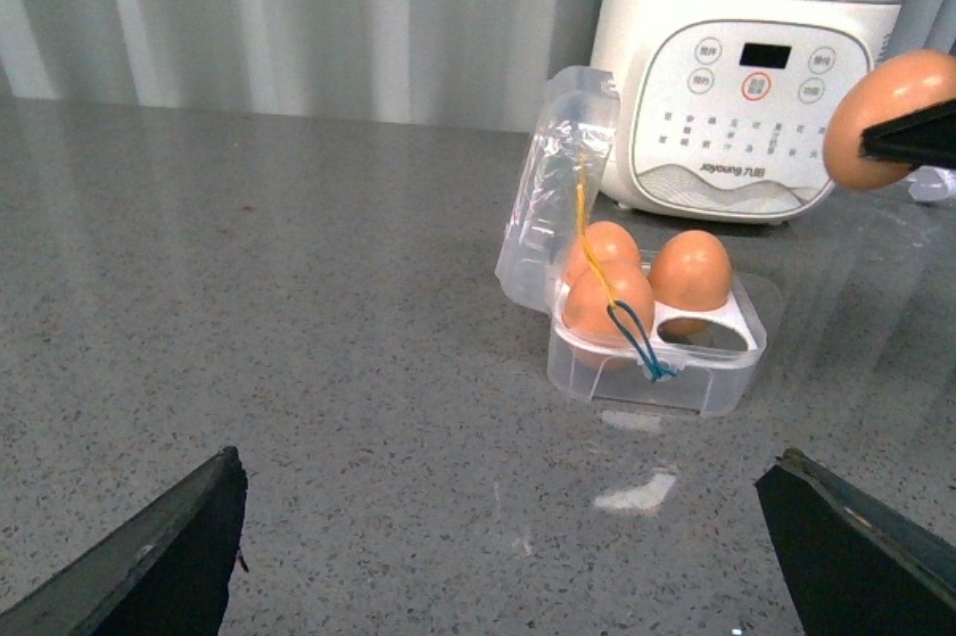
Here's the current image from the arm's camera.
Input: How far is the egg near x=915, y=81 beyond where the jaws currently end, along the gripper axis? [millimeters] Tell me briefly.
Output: That'd be 186 millimetres.
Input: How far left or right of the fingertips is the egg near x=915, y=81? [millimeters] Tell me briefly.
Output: 175 millimetres right to line up with the egg near x=915, y=81.
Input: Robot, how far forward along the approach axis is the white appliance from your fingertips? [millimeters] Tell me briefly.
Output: It's 396 millimetres.
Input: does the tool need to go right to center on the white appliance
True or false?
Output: true
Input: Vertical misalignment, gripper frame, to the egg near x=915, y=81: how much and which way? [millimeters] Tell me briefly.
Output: Around 33 millimetres up, I think.
